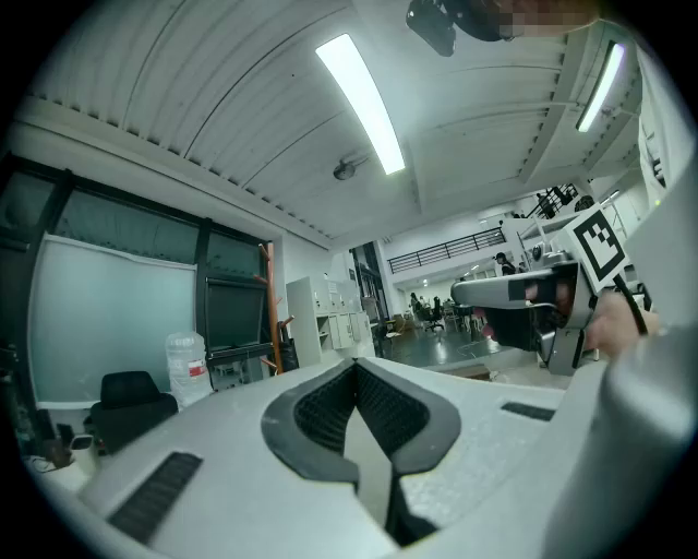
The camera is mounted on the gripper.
Query: How far is the spot at x=293, y=234 from me, looking through this camera? Use feet. Leave out the unit.
Result: 8.2
Query: Tell me the distance from the camera to the spot at x=224, y=357. Use feet. Leave out the unit.
Result: 4.5
Query: What's the depth of the spot at x=338, y=205 in this frame? Use feet. Leave out the unit.
Result: 7.7
Query: Compare the depth of the spot at x=339, y=223 and the spot at x=400, y=132; which is closer to the camera?
Result: spot at x=400, y=132
